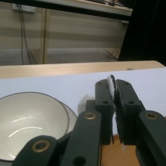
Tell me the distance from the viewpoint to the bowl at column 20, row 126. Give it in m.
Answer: 0.247
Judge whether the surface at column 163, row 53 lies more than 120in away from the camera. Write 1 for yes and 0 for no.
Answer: 0
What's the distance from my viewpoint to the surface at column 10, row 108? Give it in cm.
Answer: 23.8
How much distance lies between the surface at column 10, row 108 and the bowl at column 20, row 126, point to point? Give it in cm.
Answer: 3.3
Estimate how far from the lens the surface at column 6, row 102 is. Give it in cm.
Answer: 23.5
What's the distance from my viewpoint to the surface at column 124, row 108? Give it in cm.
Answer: 7.6
